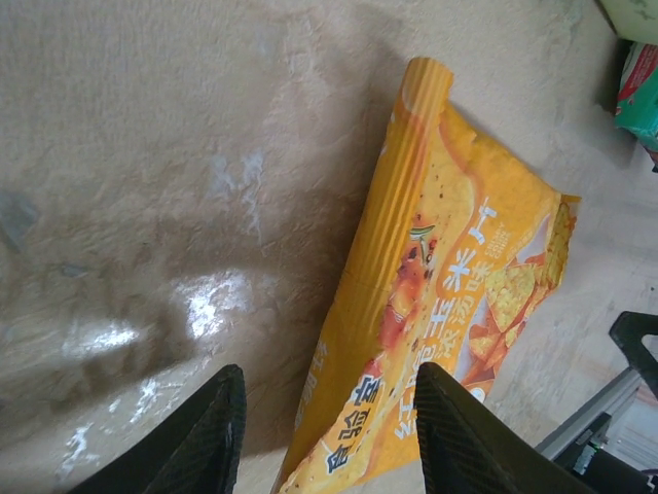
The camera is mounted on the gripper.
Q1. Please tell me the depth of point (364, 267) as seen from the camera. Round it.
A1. Approximately 11 cm.

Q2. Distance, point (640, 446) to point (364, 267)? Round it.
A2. Somewhere around 86 cm.

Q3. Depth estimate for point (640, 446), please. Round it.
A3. Roughly 68 cm.

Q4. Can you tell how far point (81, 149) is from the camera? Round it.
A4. 7 cm, roughly.

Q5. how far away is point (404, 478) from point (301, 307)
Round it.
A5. Around 14 cm, point to point.

